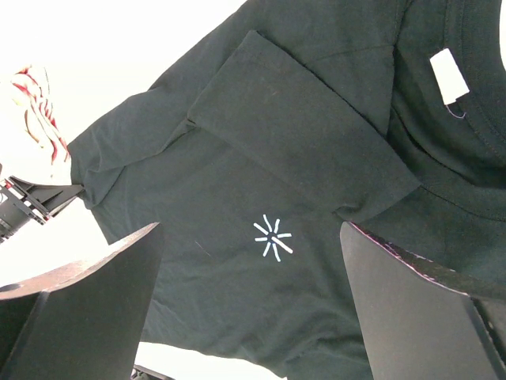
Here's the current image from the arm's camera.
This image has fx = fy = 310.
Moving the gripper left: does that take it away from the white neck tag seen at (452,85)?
Yes
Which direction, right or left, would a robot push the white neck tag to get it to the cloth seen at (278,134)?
left
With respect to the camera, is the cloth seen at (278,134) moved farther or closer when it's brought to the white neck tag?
closer
